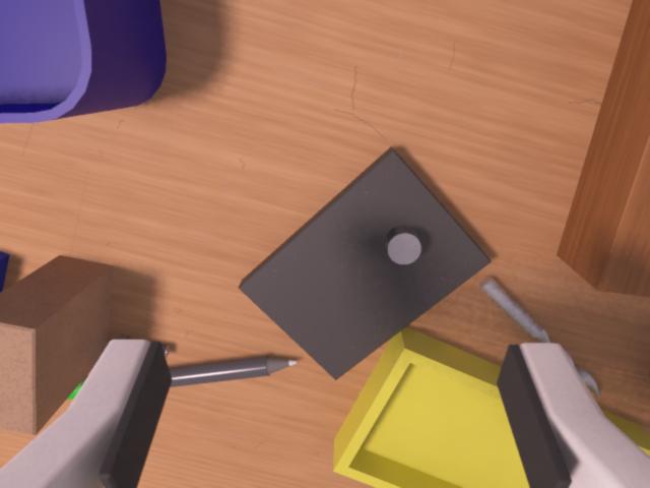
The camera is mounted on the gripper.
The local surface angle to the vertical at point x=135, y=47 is 0 degrees.
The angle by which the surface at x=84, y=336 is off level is 90 degrees.
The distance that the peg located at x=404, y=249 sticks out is 1.1 cm.
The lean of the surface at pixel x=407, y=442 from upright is 90 degrees.
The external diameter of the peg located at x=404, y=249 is 1.3 cm.
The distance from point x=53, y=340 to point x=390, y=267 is 13.5 cm.
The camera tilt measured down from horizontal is 70 degrees.
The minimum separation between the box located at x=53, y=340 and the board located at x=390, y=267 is 6.0 cm.
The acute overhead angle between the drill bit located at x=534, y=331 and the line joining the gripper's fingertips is 44 degrees.
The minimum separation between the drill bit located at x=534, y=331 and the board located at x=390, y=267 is 0.8 cm.
